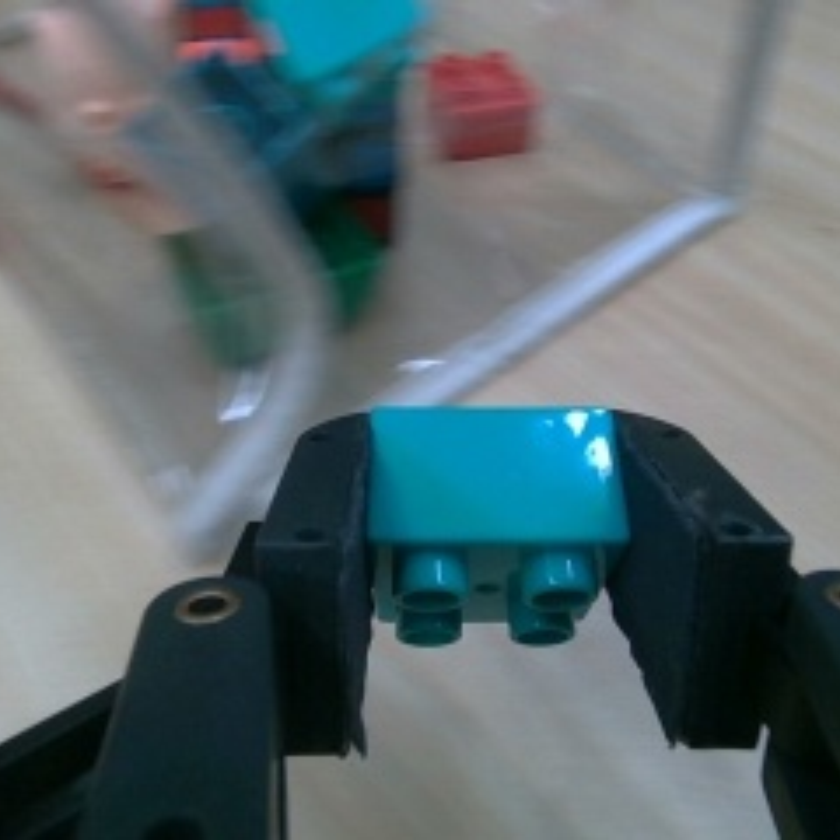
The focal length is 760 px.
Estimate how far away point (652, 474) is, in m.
0.081
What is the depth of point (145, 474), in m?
0.179
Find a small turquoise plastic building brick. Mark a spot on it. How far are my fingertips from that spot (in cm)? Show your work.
Where the fingertips would meet: pixel (487, 464), depth ~ 11.2 cm
Small turquoise plastic building brick: pixel (495, 516), depth ~ 8.6 cm
Forward = object depth - fingertip depth = 8.6 - 11.2 = -2.6 cm
Right of the fingertips ~ -0.1 cm
Down from the fingertips ~ 0.4 cm
Straight-line distance = sqrt(forward**2 + right**2 + down**2) = sqrt((-2.6)**2 + (-0.1)**2 + 0.4**2) = 2.6 cm
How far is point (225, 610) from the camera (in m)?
0.066
